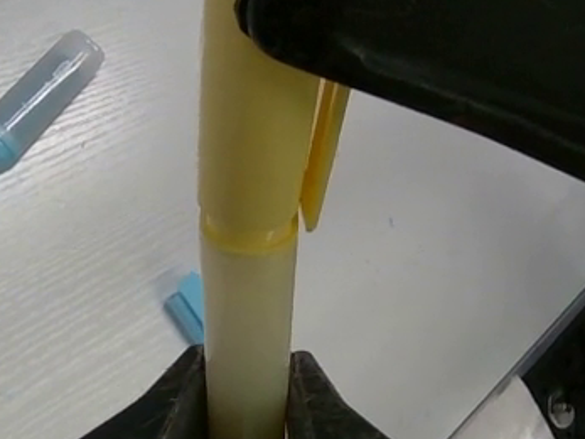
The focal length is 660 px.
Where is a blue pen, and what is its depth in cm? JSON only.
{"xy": [56, 80], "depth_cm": 33.3}
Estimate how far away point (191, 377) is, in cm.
12.0
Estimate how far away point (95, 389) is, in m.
0.320
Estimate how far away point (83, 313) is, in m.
0.324
